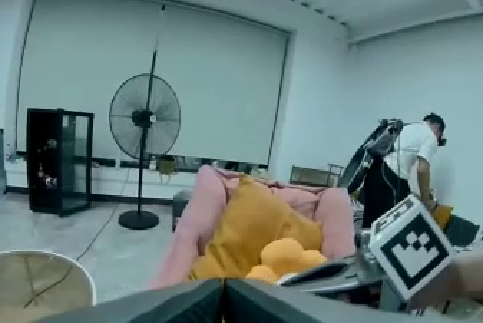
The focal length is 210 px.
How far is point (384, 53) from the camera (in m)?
2.22
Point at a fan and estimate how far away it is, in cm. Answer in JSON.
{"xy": [144, 114], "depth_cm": 185.1}
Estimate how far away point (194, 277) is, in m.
0.56
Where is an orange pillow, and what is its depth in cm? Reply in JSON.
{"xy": [255, 218], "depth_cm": 67.8}
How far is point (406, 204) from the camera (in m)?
0.18
